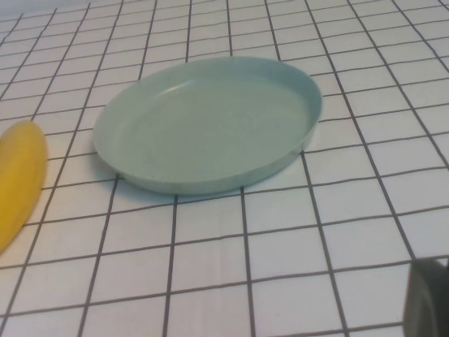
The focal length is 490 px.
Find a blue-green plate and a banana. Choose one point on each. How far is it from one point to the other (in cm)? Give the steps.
Blue-green plate: pixel (206, 126), depth ≈ 41.8 cm
Banana: pixel (22, 144), depth ≈ 37.6 cm
Offset in the image plane ≈ 13.6 cm
Depth offset = 41.8 − 37.6 = 4.2 cm
Distance = √(offset in the image plane² + depth offset²) = √(13.6² + 4.2²) = 14.2 cm
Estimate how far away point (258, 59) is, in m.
0.462
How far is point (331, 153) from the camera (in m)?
0.378
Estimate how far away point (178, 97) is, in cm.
46.0
